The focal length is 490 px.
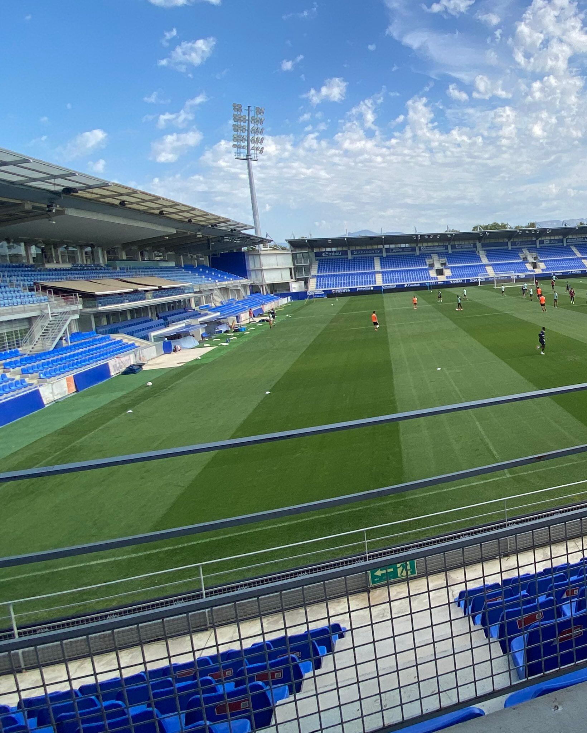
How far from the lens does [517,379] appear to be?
1541 cm

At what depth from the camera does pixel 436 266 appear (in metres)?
64.1

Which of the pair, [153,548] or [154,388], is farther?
[154,388]

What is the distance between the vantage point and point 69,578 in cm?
754

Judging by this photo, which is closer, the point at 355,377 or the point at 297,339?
the point at 355,377

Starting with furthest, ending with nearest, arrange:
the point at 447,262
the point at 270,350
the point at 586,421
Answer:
1. the point at 447,262
2. the point at 270,350
3. the point at 586,421

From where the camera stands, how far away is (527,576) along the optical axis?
411 cm

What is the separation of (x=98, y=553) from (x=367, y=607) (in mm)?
7648

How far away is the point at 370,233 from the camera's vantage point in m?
67.3

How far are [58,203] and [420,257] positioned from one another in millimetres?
51426

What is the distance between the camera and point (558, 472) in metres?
8.69

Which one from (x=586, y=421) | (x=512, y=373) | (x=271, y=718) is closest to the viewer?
(x=271, y=718)

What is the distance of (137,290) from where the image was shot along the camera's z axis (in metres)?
30.9

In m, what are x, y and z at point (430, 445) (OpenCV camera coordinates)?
(3.07, 1.78, 10.99)

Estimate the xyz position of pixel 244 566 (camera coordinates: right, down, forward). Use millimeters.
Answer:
(-708, 2897, 7105)

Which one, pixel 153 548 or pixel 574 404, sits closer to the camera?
pixel 153 548

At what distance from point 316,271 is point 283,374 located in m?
48.0

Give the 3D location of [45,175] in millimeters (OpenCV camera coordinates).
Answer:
(-10121, -7823, 20047)

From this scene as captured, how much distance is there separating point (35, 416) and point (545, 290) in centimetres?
4131

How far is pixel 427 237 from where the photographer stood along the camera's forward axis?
216ft

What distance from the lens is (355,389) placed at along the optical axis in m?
16.4

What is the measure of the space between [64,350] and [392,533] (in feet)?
67.5

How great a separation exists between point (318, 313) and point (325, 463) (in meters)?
32.1
